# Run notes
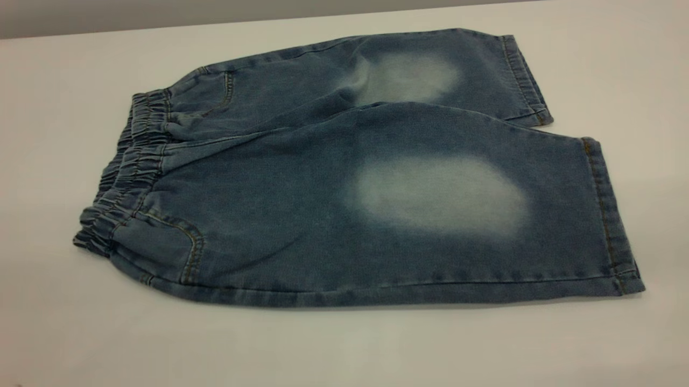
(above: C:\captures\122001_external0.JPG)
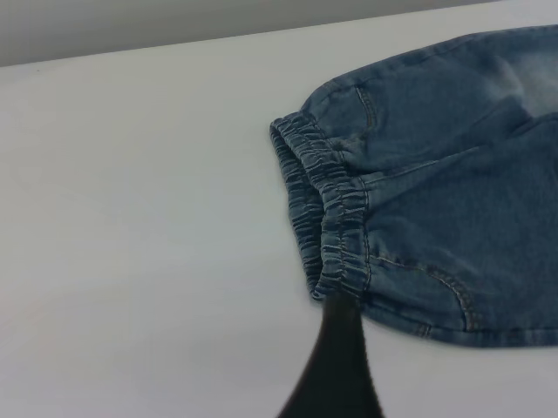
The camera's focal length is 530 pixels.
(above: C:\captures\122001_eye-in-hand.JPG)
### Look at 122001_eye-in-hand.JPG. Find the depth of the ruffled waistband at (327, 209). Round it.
The camera is 51 cm from the ruffled waistband at (327, 209).

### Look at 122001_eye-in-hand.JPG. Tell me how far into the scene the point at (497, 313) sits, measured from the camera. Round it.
46 cm, roughly.

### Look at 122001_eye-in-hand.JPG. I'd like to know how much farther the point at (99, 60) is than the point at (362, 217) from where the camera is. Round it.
It's 19 cm deeper.

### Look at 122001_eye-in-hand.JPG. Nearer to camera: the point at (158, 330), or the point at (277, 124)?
The point at (158, 330) is closer to the camera.

